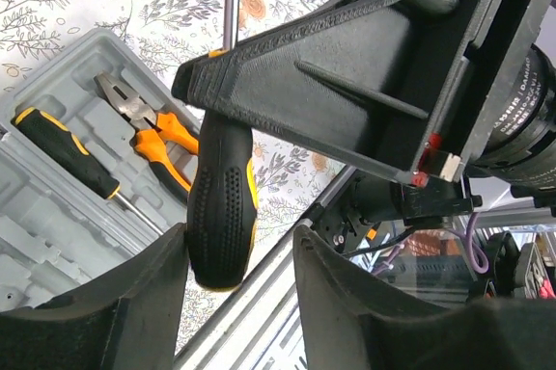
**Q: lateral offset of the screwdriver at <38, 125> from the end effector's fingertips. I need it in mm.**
left by 141 millimetres

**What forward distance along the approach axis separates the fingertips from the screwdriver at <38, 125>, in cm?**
11.4 centimetres

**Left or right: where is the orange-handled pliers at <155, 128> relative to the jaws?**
left

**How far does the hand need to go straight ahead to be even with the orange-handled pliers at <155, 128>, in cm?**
16.2 centimetres

